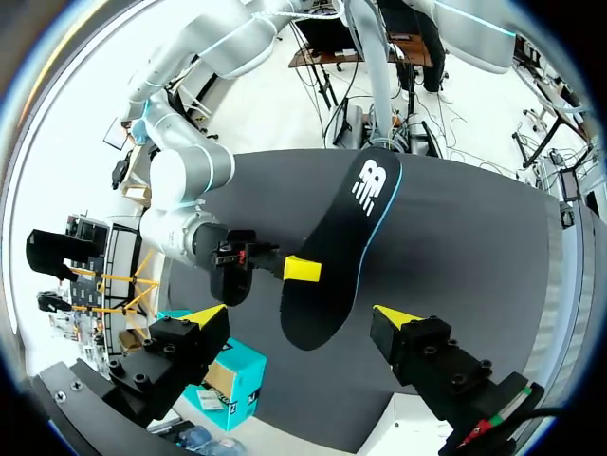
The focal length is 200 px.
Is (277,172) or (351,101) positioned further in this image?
(351,101)

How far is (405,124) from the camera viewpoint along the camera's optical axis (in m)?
0.951

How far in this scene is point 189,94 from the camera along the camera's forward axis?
82.30 inches

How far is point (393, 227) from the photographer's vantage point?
482 mm

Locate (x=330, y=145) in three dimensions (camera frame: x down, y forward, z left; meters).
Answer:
(-0.513, 1.095, -0.169)

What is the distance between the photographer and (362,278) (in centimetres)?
48.4

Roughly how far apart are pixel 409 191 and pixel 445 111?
1.535 meters

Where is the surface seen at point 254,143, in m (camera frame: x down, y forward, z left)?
(-0.916, 1.882, 0.485)

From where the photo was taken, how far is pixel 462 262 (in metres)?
0.389

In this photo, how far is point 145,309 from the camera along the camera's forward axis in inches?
81.97

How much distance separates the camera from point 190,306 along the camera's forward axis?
0.695 metres

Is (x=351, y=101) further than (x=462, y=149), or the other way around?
(x=351, y=101)

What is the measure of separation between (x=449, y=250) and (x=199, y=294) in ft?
2.771

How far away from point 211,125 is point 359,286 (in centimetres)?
284.1

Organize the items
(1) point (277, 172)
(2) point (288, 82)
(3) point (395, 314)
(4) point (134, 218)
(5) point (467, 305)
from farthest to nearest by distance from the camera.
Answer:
(4) point (134, 218), (2) point (288, 82), (1) point (277, 172), (5) point (467, 305), (3) point (395, 314)

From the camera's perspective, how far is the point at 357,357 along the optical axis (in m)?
0.438

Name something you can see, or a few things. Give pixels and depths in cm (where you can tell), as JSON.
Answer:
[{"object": "teal shoebox", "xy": [232, 379]}, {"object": "insole", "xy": [336, 256], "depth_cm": 21.6}]

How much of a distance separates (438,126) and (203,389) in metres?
1.741
